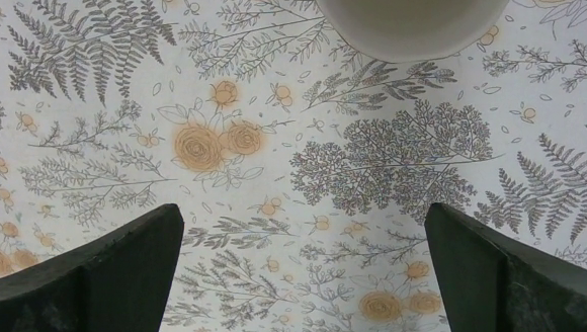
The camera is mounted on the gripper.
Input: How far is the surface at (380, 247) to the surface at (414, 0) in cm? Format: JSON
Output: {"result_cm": 23.8}
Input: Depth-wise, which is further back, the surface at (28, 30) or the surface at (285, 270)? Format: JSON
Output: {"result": "surface at (285, 270)"}
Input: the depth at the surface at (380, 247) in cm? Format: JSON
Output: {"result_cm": 37.6}
